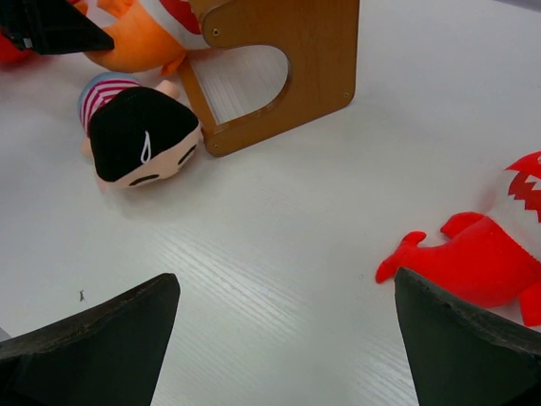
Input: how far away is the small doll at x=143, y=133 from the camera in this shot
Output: Maybe 36.6 cm.
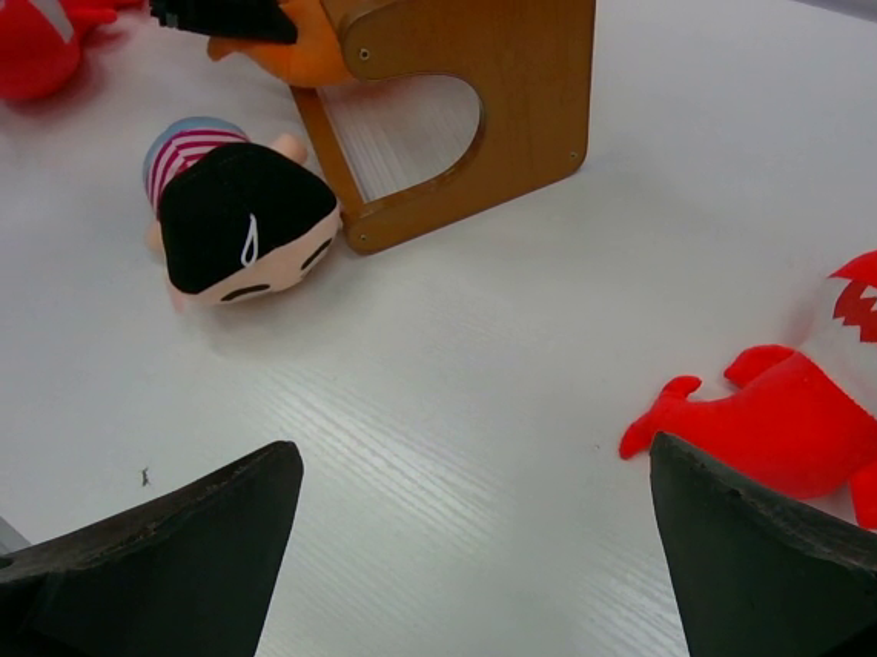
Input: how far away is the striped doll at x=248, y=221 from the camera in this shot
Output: Maybe 36.8 cm.
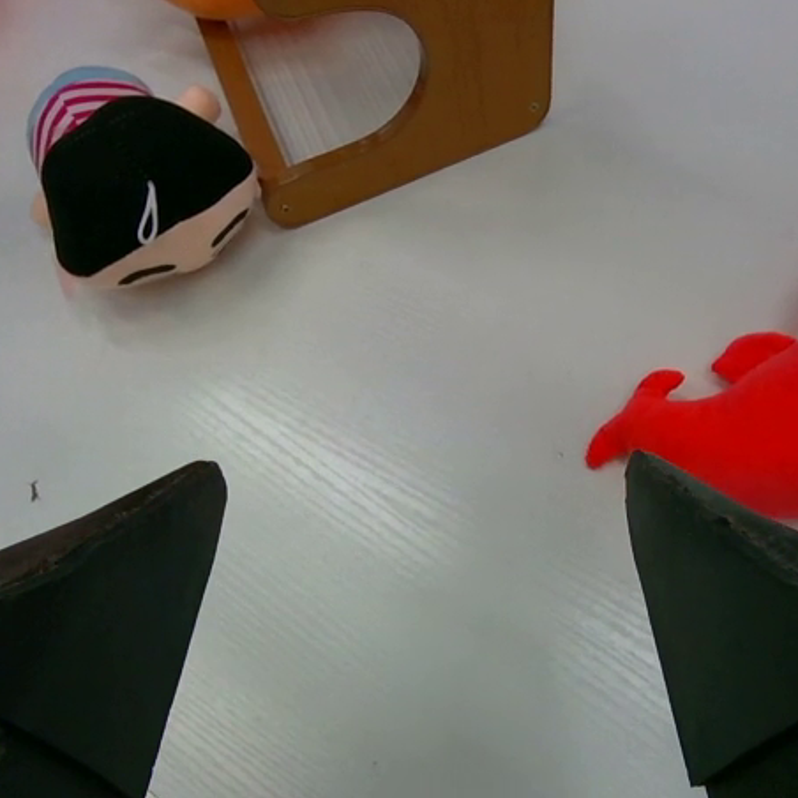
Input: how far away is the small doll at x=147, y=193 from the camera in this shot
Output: Maybe 35.8 cm.
